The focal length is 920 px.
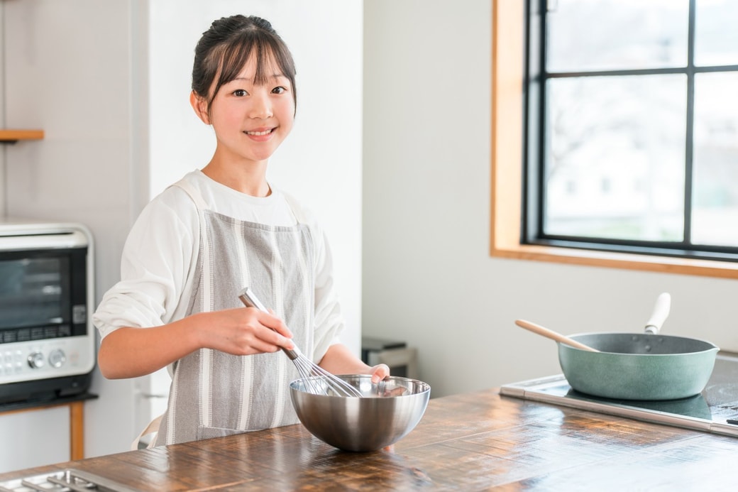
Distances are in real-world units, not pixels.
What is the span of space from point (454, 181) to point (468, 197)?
0.28ft

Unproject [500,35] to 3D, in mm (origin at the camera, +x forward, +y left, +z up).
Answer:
(3156, -450, 718)

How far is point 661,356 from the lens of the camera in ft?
5.03

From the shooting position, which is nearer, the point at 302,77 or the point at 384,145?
the point at 302,77

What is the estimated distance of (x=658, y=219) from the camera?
304cm

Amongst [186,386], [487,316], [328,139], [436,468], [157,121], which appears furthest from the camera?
[487,316]

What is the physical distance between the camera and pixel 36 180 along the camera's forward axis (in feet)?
8.91

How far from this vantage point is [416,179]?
136 inches

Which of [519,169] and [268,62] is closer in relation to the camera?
[268,62]

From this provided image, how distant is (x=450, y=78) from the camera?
10.9 ft

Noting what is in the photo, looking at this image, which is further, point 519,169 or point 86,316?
point 519,169

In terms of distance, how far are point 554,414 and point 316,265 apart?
487 millimetres

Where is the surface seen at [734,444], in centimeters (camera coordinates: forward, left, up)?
(135, -53, -29)

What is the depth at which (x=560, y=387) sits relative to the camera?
168 cm

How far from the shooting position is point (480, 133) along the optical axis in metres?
3.23

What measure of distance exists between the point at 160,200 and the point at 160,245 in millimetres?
88

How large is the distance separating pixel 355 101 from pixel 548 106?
84 centimetres

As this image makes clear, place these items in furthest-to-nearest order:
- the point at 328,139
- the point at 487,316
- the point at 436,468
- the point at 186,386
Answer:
1. the point at 487,316
2. the point at 328,139
3. the point at 186,386
4. the point at 436,468

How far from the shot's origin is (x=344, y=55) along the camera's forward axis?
2.76 metres

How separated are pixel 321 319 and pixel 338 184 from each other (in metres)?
1.18

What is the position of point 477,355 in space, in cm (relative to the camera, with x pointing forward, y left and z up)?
(328, -38, -39)

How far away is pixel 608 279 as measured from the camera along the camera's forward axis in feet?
9.56

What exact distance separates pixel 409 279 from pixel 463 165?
50cm
